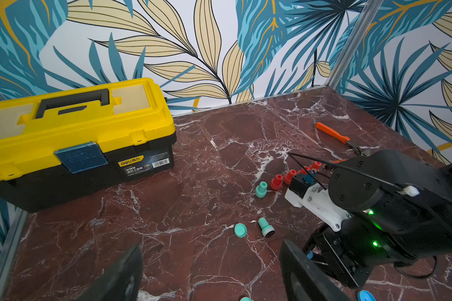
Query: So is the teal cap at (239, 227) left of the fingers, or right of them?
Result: Right.
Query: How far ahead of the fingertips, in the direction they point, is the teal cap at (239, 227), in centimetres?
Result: 20.2 centimetres.
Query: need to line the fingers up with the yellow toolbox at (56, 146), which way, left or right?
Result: Left.
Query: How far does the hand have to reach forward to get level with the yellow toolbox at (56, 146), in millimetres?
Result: 207 millimetres.
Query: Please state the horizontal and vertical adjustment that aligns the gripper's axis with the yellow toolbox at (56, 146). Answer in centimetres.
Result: Left by 26.9 centimetres, down by 3.9 centimetres.
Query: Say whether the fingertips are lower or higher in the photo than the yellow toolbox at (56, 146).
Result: Lower.
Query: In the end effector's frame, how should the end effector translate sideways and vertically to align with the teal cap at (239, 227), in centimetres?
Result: Right by 6.2 centimetres, down by 22.1 centimetres.
